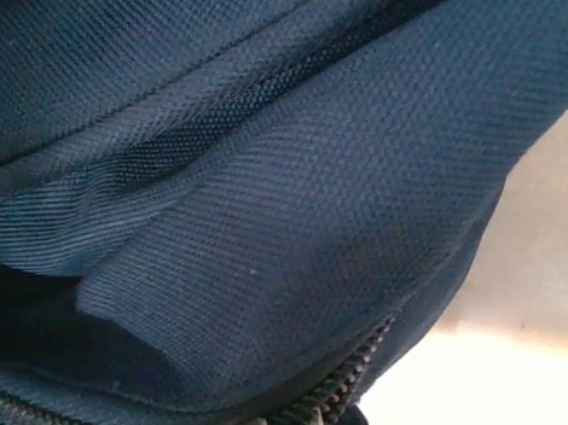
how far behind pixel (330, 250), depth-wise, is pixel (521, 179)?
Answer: approx. 6.8 centimetres
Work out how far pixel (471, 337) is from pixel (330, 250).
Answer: approx. 8.5 centimetres
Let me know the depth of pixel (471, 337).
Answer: approx. 15.7 centimetres
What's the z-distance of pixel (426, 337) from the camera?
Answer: approx. 16.0 centimetres
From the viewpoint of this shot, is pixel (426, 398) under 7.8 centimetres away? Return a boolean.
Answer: false
